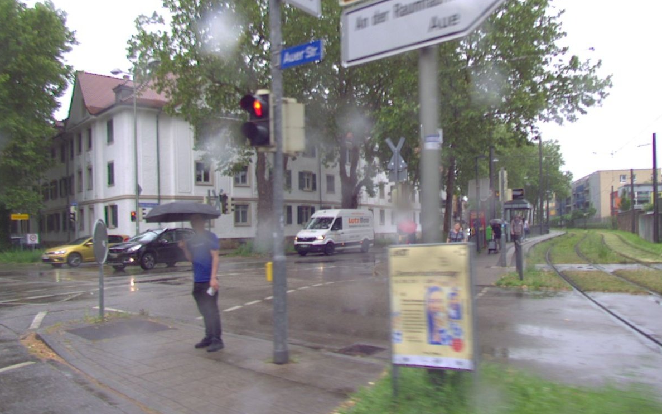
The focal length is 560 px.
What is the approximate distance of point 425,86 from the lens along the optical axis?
4098 mm

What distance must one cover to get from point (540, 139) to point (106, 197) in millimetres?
30749

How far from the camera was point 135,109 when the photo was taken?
3876cm

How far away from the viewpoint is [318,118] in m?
36.2

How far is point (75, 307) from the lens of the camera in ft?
34.0

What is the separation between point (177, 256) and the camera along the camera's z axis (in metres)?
6.88

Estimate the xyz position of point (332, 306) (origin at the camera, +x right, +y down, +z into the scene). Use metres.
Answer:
(0.04, 1.72, 9.90)

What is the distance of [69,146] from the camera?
4945cm

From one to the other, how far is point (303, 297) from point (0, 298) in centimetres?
677

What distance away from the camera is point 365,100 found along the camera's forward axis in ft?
14.6

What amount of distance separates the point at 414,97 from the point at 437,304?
250 inches

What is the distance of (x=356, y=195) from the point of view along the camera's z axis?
129 feet

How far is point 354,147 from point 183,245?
3.14 meters

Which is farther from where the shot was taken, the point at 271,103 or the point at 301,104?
the point at 301,104

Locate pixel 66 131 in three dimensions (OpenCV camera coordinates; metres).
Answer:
(-21.45, -5.93, 46.96)

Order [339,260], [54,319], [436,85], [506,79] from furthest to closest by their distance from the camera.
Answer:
[339,260] > [54,319] > [436,85] > [506,79]

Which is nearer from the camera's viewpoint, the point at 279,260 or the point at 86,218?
the point at 279,260

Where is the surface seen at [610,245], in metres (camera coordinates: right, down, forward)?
(11.22, 1.51, 21.63)

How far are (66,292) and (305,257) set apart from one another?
711 inches

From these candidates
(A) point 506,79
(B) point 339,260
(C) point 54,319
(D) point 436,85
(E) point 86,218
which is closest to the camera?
(A) point 506,79

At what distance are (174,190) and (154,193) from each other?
1.34m

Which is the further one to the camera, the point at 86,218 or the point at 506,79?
the point at 86,218

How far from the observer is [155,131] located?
131 feet
